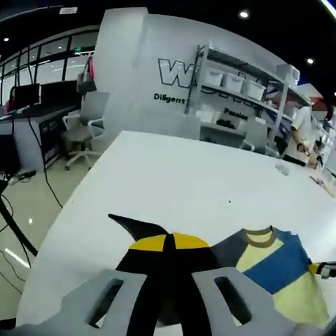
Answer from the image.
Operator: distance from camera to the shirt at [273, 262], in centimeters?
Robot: ~24.2 centimeters
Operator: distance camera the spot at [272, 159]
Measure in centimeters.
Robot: ~101.5 centimeters
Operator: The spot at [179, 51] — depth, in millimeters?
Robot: ~1938 millimeters
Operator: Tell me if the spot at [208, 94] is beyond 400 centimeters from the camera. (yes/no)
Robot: no
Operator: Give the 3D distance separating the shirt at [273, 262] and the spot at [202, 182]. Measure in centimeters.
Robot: ~36.9 centimeters
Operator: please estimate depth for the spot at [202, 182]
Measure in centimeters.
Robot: ~52.7 centimeters
